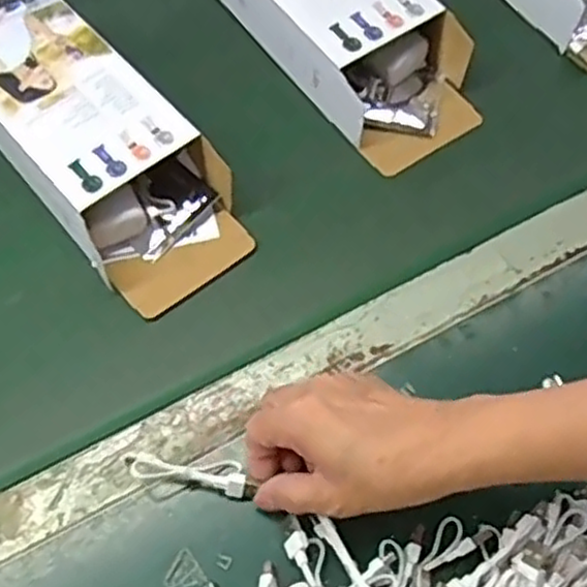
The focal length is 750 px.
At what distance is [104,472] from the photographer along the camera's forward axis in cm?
44.1

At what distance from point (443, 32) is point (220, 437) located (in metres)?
0.342

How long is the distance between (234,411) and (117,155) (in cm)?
18.7

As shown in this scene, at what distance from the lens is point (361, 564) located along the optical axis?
386 mm

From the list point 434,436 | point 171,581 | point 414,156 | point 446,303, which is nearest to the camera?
point 434,436

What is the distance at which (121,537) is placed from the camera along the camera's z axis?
0.414m

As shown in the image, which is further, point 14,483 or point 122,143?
point 122,143

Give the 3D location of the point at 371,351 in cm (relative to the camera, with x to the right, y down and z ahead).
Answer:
(5.0, 3.8, 47.9)

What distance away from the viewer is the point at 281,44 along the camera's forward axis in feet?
1.948

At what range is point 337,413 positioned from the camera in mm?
369

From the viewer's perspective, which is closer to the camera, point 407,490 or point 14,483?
point 407,490

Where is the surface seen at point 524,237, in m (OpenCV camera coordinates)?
(0.157, -0.037, 0.513)

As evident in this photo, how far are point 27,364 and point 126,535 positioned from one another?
157 mm

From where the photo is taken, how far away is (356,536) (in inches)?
15.63

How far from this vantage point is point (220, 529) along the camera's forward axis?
16.38 inches

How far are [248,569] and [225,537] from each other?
23 millimetres

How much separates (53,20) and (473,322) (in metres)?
0.369

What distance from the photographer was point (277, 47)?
0.601 metres

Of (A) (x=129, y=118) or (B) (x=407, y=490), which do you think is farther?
(A) (x=129, y=118)

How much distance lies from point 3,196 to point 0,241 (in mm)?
35

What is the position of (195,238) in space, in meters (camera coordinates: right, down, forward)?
(-0.068, -0.037, 0.529)

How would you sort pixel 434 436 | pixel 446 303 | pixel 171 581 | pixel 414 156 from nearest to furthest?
1. pixel 434 436
2. pixel 171 581
3. pixel 446 303
4. pixel 414 156

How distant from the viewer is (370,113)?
57.7 centimetres
